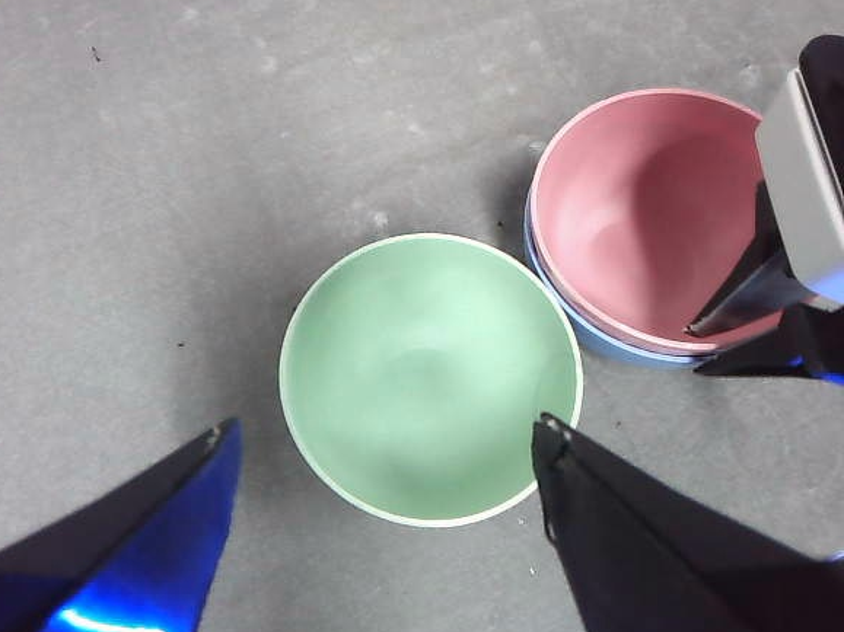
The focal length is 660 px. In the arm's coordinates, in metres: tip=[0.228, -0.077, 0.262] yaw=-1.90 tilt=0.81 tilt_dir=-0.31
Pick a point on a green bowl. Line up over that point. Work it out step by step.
Green bowl: pixel (432, 376)
Going straight down, the gripper lands at: (406, 559)
Offset right in the image ≈ 0.018 m
Offset up in the image ≈ 0.101 m
Image right, in the arm's axes = (cos(yaw), sin(yaw)) = (cos(-1.90), sin(-1.90)) = (-0.323, -0.946)
Image up, in the arm's axes = (-sin(yaw), cos(yaw)) = (0.946, -0.323)
Move = offset right * image right + offset up * image up = 0.018 * (-0.323, -0.946) + 0.101 * (0.946, -0.323) = (0.090, -0.050) m
Target = tip + move = (0.228, -0.077) + (0.090, -0.050) = (0.318, -0.127) m
Length of the move = sqrt(0.090^2 + (-0.050)^2) = 0.103 m
Lined up before moving (within 0.02 m)? 0.103 >= 0.02, so no
